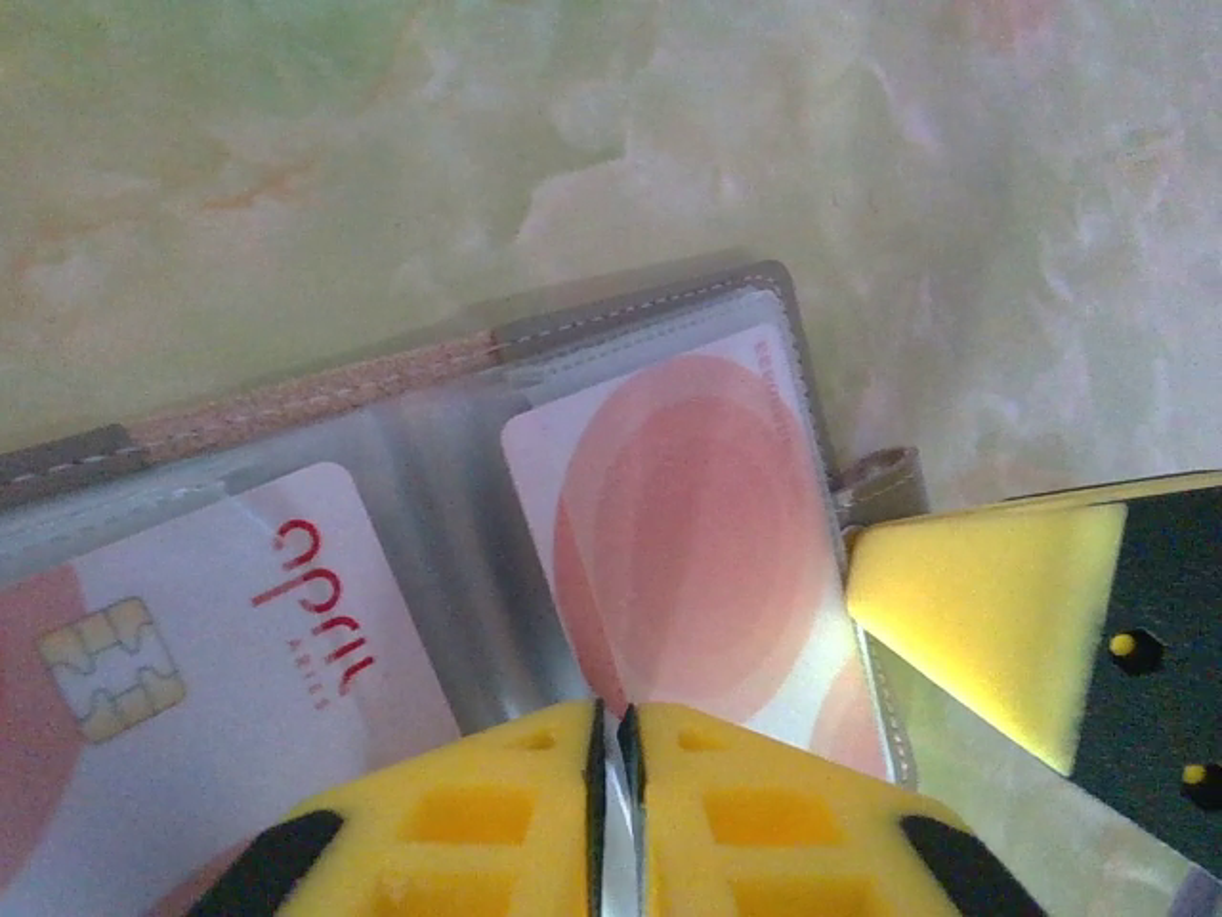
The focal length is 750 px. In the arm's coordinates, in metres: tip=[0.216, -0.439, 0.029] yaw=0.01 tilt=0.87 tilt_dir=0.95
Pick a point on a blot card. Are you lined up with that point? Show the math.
Blot card: at (707, 516)
Where the gripper would land if it went straight down: (612, 690)
Gap right in the picture ≈ 0.015 m
Gap up in the picture ≈ 0.024 m
Picture right, in the arm's axes = (cos(yaw), sin(yaw)) = (cos(0.01), sin(0.01)) = (1.000, 0.010)
Picture up, in the arm's axes = (-sin(yaw), cos(yaw)) = (-0.010, 1.000)
Move = gap right × picture right + gap up × picture up = 0.015 × (1.000, 0.010) + 0.024 × (-0.010, 1.000) = (0.015, 0.024) m
Goal = tip + move = (0.216, -0.439) + (0.015, 0.024) = (0.231, -0.415) m
Length of the move = √(0.015² + 0.024²) = 0.028 m
Lined up (within 0.02 m)? 0.028 ≥ 0.02, so no
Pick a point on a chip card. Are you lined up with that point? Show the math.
Chip card: at (210, 631)
Where the gripper would land if it went straight down: (612, 690)
Gap right in the picture ≈ -0.047 m
Gap up in the picture ≈ 0.009 m
Picture right, in the arm's axes = (cos(yaw), sin(yaw)) = (cos(0.01), sin(0.01)) = (1.000, 0.010)
Picture up, in the arm's axes = (-sin(yaw), cos(yaw)) = (-0.010, 1.000)
Move = gap right × picture right + gap up × picture up = -0.047 × (1.000, 0.010) + 0.009 × (-0.010, 1.000) = (-0.047, 0.009) m
Goal = tip + move = (0.216, -0.439) + (-0.047, 0.009) = (0.169, -0.430) m
Length of the move = √((-0.047)² + 0.009²) = 0.048 m
Lined up (within 0.02 m)? 0.048 ≥ 0.02, so no
